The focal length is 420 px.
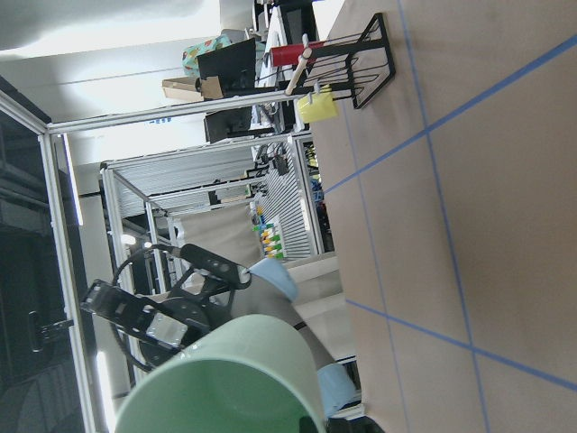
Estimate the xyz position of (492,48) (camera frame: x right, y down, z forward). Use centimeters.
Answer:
(27.5, -22.5, 55.9)

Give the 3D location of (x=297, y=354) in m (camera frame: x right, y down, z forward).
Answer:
(0.003, 0.057, 0.170)

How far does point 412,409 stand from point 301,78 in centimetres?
88.8

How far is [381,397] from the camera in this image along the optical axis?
132.3cm

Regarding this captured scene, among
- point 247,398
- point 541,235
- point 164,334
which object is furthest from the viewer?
point 541,235

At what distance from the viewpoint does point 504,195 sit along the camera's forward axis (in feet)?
1.948

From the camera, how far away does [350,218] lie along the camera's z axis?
4.281ft

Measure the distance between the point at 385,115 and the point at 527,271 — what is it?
18.56 inches

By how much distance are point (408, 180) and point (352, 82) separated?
325mm

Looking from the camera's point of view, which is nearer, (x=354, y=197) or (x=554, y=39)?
(x=554, y=39)

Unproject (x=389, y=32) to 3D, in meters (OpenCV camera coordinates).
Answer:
(0.202, -0.364, 0.831)

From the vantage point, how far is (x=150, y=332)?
0.404 metres

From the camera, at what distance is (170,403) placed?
180 millimetres

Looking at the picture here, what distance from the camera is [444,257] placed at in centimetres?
79.0

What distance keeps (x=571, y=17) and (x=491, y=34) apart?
0.125 meters

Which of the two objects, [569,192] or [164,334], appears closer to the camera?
[164,334]

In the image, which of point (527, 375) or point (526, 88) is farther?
point (527, 375)

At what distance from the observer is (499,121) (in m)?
0.573

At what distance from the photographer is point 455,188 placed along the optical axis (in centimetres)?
70.9

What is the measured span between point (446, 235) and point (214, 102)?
1.034m

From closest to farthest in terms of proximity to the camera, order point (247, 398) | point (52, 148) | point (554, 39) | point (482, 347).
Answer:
point (247, 398), point (554, 39), point (482, 347), point (52, 148)

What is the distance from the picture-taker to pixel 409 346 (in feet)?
3.377

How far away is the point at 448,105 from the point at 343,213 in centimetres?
71.3
